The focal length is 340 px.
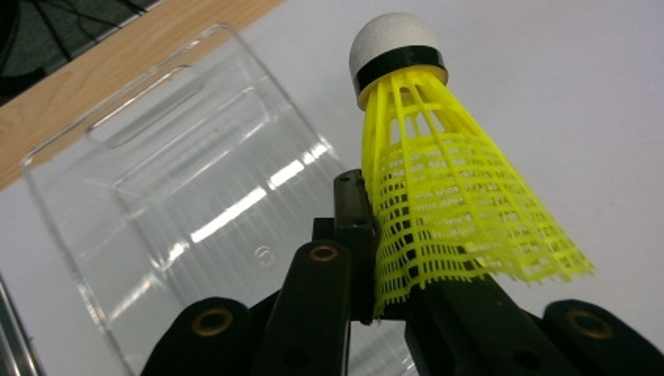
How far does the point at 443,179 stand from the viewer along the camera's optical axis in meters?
0.08

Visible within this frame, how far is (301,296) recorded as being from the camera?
6.1 centimetres

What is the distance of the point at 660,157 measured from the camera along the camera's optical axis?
0.25m

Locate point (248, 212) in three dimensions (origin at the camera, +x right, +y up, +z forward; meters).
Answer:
(-0.066, -0.019, 0.266)

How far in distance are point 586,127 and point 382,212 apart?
0.26m

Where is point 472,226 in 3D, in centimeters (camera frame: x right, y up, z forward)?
(3.0, -0.8, 7.2)

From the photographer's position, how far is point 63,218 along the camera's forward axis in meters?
0.28

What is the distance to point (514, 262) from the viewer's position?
67 mm

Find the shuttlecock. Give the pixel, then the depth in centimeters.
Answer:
(439, 188), 7.7 centimeters

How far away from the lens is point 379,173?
0.09 m

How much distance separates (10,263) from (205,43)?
0.797ft

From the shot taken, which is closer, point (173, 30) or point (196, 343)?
point (196, 343)

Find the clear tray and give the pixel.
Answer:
(179, 195)

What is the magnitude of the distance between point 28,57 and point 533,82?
173.3 cm

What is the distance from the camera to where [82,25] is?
129.8cm

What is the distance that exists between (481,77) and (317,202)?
0.17 metres

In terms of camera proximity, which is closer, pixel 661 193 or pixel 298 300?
pixel 298 300

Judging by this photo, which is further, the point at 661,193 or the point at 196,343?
the point at 661,193

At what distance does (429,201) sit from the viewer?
2.99 inches
